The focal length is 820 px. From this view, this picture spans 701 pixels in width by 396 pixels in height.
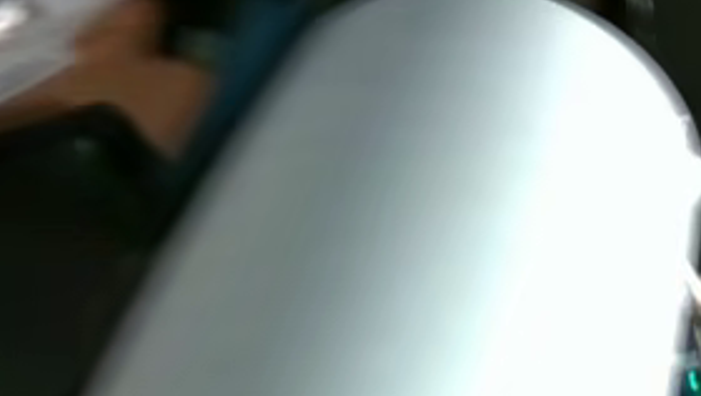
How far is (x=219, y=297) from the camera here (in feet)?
0.291

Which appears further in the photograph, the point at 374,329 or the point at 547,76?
the point at 547,76

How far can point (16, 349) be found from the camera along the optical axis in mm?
511

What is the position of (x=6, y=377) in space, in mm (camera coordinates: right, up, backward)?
(-204, -107, -492)

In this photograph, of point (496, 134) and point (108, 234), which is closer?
point (496, 134)

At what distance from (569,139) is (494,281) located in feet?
0.083

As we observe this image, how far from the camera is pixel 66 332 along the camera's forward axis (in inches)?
21.54

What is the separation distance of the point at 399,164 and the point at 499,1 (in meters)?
0.033

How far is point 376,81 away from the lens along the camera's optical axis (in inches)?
4.12

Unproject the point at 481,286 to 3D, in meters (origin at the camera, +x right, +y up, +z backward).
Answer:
(0.014, -0.010, -0.086)

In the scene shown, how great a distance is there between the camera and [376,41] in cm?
11.1

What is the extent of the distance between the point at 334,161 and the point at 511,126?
0.073 feet

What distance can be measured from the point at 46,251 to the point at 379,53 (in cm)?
51.4

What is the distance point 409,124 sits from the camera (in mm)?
98

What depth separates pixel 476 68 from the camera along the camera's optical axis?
0.342 feet

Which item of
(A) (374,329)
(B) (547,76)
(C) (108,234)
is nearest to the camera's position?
(A) (374,329)

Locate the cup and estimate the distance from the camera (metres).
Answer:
(421, 289), 0.085 metres

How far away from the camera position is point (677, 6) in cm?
21.8
